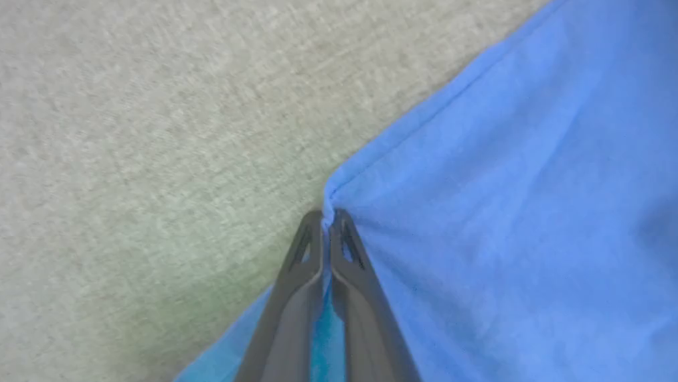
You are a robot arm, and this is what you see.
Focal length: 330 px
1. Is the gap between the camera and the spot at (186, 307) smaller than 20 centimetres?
Yes
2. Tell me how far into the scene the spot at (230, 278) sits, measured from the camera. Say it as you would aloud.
Eleven centimetres
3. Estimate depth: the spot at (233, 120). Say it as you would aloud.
Ten centimetres
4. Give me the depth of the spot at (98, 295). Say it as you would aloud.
Eleven centimetres
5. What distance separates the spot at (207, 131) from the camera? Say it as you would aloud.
Ten centimetres
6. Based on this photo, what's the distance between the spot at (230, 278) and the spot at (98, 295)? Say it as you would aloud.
Five centimetres
